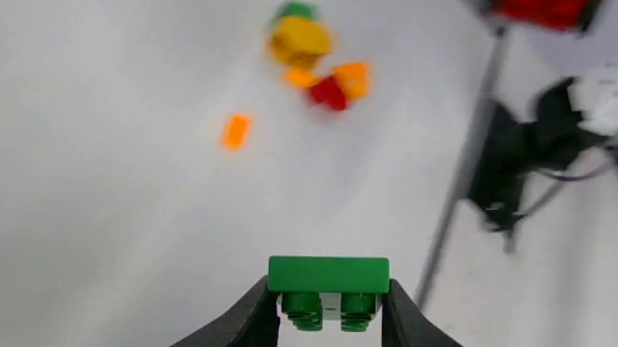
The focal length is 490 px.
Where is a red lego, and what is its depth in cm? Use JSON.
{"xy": [328, 93], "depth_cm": 50.1}
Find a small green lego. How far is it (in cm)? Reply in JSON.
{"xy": [322, 289], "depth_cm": 12.2}
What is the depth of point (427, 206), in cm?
54.4
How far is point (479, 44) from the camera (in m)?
0.69
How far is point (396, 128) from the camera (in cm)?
54.7
